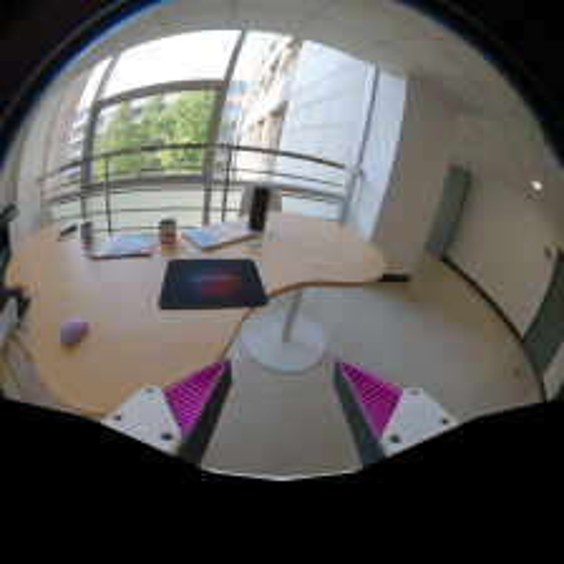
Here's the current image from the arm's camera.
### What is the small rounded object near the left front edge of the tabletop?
A computer mouse

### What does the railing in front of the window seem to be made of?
The railing seems to be made of metal.

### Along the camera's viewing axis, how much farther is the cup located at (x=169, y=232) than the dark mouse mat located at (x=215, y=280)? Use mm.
approx. 114mm

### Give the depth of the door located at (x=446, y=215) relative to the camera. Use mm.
approx. 3561mm

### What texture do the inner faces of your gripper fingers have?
Parallel ridges

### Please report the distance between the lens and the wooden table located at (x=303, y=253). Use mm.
approx. 918mm

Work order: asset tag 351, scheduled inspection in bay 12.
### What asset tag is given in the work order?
351

